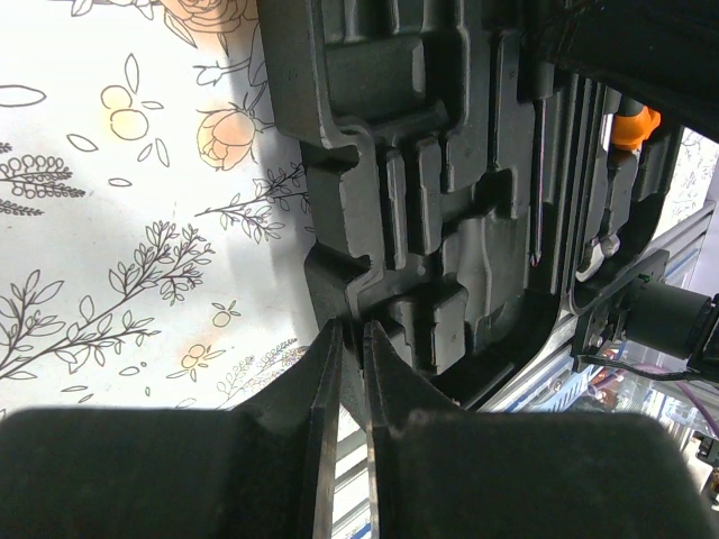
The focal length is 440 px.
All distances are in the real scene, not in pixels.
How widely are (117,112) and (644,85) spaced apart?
15.7 centimetres

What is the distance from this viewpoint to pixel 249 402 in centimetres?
8.1

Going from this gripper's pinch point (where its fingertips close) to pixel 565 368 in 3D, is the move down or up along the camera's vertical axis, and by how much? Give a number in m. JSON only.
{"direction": "down", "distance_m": 0.064}

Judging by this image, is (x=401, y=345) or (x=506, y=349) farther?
(x=506, y=349)

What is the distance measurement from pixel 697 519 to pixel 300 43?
114mm

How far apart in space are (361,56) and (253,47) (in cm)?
3.2

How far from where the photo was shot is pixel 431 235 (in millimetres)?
155

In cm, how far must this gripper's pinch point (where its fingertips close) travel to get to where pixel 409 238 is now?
3.9

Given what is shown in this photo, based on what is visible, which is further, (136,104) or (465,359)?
(465,359)

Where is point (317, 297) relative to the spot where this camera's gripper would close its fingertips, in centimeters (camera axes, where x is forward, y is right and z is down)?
(0.6, -1.2, -1.1)

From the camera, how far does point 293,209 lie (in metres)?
0.149

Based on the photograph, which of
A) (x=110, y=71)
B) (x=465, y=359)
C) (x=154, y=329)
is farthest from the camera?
(x=465, y=359)

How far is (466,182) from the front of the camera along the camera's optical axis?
163 mm

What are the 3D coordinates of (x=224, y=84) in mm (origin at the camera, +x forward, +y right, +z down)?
(121, -38, -53)

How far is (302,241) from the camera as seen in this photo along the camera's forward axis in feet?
0.508

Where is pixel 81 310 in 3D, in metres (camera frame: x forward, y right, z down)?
(0.114, -0.074, 0.009)

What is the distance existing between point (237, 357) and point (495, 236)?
121 mm

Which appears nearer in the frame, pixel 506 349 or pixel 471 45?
pixel 471 45

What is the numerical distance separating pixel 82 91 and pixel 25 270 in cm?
4.4

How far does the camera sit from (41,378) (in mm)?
113

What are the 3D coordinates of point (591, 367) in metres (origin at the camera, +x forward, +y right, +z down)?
(0.435, 0.231, 0.093)

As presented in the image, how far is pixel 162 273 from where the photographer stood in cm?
12.5

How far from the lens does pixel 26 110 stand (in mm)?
95

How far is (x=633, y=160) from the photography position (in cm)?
26.3

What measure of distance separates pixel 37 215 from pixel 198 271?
1.69 inches

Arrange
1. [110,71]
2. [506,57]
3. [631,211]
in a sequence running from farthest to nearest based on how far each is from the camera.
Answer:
[631,211]
[506,57]
[110,71]

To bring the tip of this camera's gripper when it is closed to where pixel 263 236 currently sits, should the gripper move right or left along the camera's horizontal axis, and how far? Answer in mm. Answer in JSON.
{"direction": "left", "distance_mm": 29}
